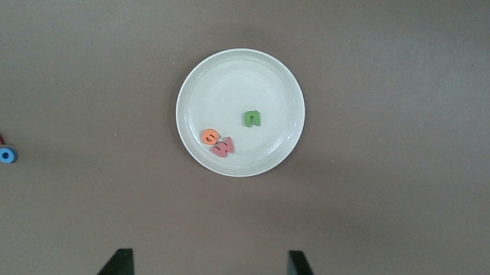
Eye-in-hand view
how much left or right till im lined up with the beige plate at pixel <276, 86> -> Just about 8.0 centimeters to the right.
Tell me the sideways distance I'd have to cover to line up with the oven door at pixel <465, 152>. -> I'd need a view that shows the oven door, and this one doesn't.
